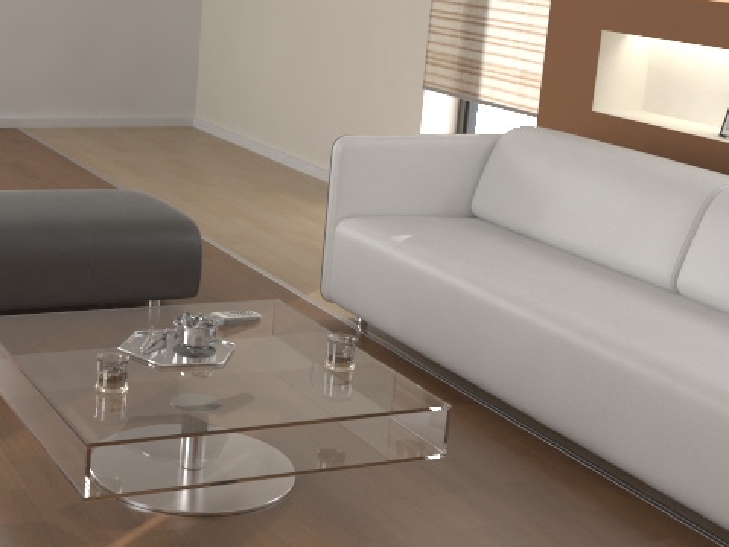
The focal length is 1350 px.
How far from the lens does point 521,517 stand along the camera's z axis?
11.1ft

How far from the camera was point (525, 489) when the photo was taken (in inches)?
140

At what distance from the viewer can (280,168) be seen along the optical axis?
25.2 feet

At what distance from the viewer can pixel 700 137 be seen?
16.1 ft

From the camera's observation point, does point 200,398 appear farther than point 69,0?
No

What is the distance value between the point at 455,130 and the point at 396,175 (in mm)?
1931

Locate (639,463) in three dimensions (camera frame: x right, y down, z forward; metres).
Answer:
(0.68, 0.47, 3.50)

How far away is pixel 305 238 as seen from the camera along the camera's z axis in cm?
605

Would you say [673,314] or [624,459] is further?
[673,314]

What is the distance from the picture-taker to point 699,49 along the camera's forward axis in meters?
5.24

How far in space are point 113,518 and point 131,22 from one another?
590 cm

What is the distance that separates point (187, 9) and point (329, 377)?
582 cm

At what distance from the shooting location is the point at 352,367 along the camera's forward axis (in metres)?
3.40

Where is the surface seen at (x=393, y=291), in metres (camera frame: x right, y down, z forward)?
(0.09, 0.06, 4.45)

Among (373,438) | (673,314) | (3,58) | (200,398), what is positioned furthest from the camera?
(3,58)

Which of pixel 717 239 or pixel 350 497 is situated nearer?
pixel 350 497

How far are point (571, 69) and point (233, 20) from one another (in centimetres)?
339

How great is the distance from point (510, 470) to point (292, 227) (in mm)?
2760

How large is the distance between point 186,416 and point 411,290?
150cm

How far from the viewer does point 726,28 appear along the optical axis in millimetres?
4783

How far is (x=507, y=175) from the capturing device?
16.0ft

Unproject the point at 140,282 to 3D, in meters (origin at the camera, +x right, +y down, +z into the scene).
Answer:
(-0.77, 0.03, 4.60)

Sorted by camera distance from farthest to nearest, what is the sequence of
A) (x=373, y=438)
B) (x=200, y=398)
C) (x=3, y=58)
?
(x=3, y=58)
(x=373, y=438)
(x=200, y=398)
